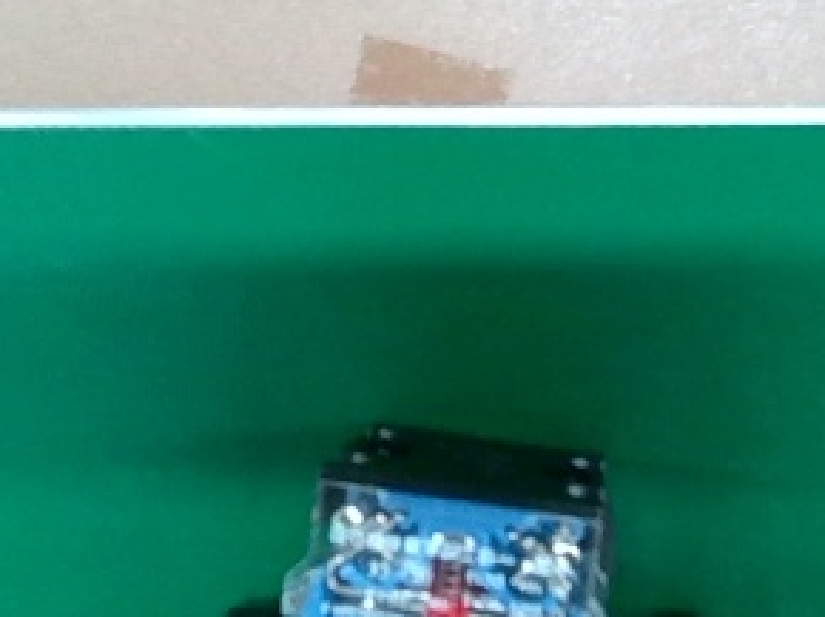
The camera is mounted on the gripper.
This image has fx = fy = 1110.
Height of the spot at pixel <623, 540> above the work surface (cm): 0.0
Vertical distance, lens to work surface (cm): 13.9
